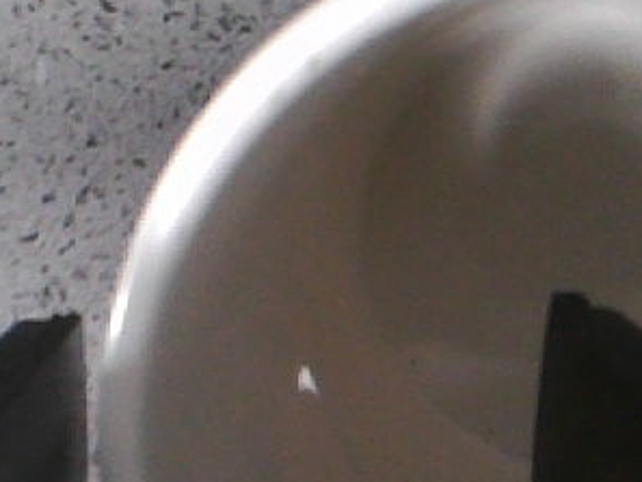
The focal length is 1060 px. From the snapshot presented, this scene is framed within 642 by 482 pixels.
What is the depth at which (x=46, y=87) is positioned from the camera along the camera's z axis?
0.614 feet

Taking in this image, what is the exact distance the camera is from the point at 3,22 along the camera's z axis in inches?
7.33

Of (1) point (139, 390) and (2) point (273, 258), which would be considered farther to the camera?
(2) point (273, 258)

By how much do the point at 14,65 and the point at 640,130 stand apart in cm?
10.8

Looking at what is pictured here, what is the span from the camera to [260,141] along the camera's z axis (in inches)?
3.68

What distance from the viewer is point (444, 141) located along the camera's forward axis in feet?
0.561

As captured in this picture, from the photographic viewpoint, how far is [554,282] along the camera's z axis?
0.173 meters

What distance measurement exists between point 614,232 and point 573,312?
5.8 cm

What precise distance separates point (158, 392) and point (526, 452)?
3.64 inches

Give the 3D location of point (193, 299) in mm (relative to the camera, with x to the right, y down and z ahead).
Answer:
(-12, 6, 103)

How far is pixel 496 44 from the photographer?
16.5cm

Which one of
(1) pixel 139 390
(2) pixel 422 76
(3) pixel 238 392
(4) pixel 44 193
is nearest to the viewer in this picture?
(1) pixel 139 390

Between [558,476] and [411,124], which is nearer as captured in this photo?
[558,476]

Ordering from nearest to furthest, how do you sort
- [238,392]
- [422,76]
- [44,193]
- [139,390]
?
[139,390] < [238,392] < [422,76] < [44,193]

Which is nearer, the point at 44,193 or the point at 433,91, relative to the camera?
the point at 433,91

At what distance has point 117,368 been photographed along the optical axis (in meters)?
0.099

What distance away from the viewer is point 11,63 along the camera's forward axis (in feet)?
0.615

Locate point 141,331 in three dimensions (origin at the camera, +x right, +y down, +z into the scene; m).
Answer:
(-0.016, 0.008, 0.097)

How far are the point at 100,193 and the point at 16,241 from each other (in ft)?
0.063

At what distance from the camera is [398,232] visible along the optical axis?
176 mm

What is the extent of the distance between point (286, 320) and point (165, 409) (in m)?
0.050

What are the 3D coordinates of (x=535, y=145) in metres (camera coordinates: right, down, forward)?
(0.034, -0.015, 0.168)
